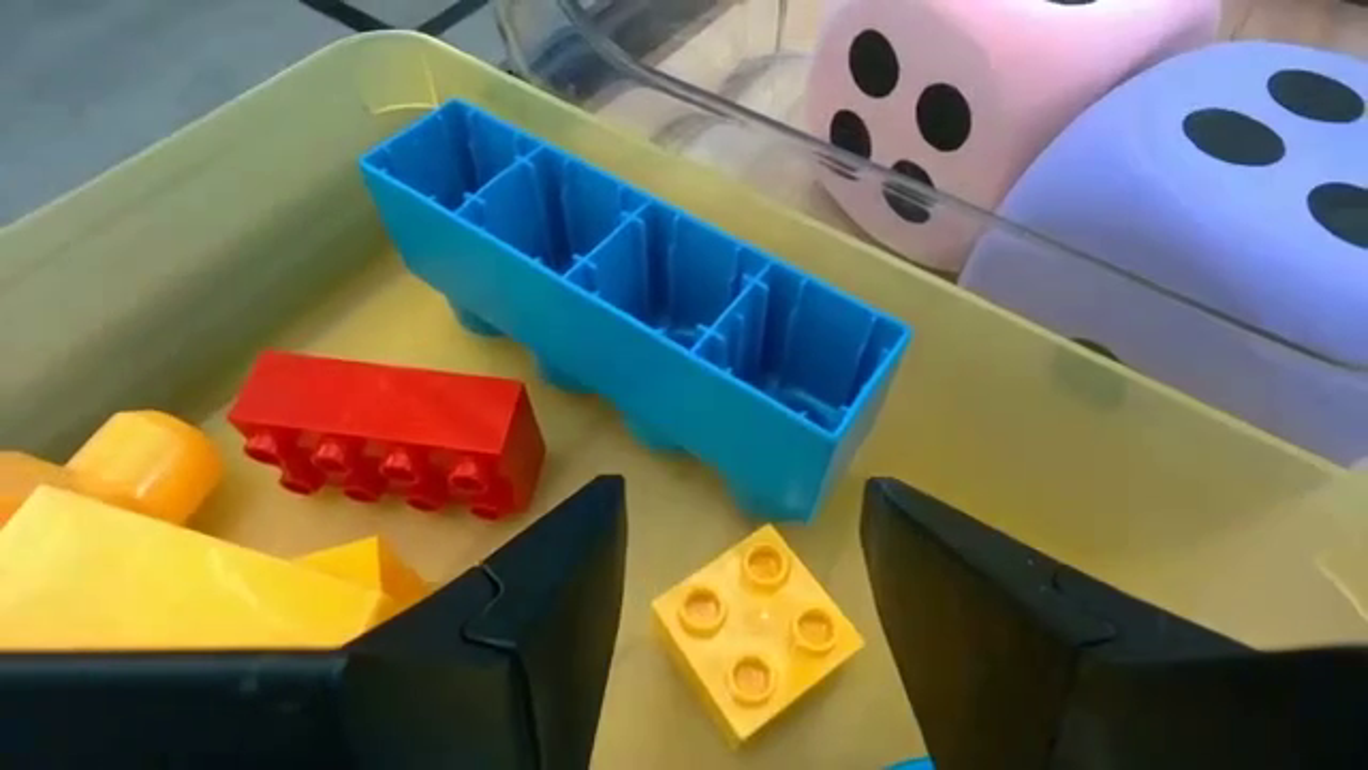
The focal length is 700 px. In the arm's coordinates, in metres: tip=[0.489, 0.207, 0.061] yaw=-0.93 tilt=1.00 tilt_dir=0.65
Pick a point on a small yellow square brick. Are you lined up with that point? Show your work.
Small yellow square brick: pixel (762, 621)
Where the gripper would land, going straight down: (741, 605)
Error right in the picture ≈ 0.004 m
Error up in the picture ≈ -0.003 m
Picture right, in the arm's axes = (cos(yaw), sin(yaw)) = (cos(-0.93), sin(-0.93)) = (0.598, -0.802)
Picture up, in the arm's axes = (-sin(yaw), cos(yaw)) = (0.802, 0.598)
Move = error right × picture right + error up × picture up = 0.004 × (0.598, -0.802) + (-0.003) × (0.802, 0.598) = (0.000, -0.005) m
Target = tip + move = (0.489, 0.207) + (0.000, -0.005) = (0.489, 0.202) m
Length of the move = √(0.000² + (-0.005)²) = 0.005 m
Lined up (within 0.02 m)? 0.005 < 0.02, so yes
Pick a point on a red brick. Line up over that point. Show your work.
Red brick: pixel (385, 428)
Where the gripper would land, going straight down: (741, 605)
Error right in the picture ≈ -0.075 m
Error up in the picture ≈ 0.033 m
Picture right, in the arm's axes = (cos(yaw), sin(yaw)) = (cos(-0.93), sin(-0.93)) = (0.598, -0.802)
Picture up, in the arm's axes = (-sin(yaw), cos(yaw)) = (0.802, 0.598)
Move = error right × picture right + error up × picture up = -0.075 × (0.598, -0.802) + 0.033 × (0.802, 0.598) = (-0.018, 0.080) m
Target = tip + move = (0.489, 0.207) + (-0.018, 0.080) = (0.471, 0.287) m
Length of the move = √((-0.018)² + 0.080²) = 0.082 m
Lined up before moving (within 0.02 m)? 0.082 ≥ 0.02, so no
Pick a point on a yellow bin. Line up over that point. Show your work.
Yellow bin: pixel (214, 236)
Where the gripper would land, going straight down: (741, 605)
Error right in the picture ≈ -0.124 m
Error up in the picture ≈ 0.079 m
Picture right, in the arm's axes = (cos(yaw), sin(yaw)) = (cos(-0.93), sin(-0.93)) = (0.598, -0.802)
Picture up, in the arm's axes = (-sin(yaw), cos(yaw)) = (0.802, 0.598)
Move = error right × picture right + error up × picture up = -0.124 × (0.598, -0.802) + 0.079 × (0.802, 0.598) = (-0.011, 0.147) m
Target = tip + move = (0.489, 0.207) + (-0.011, 0.147) = (0.478, 0.354) m
Length of the move = √((-0.011)² + 0.147²) = 0.147 m
Lined up before moving (within 0.02 m)? 0.147 ≥ 0.02, so no
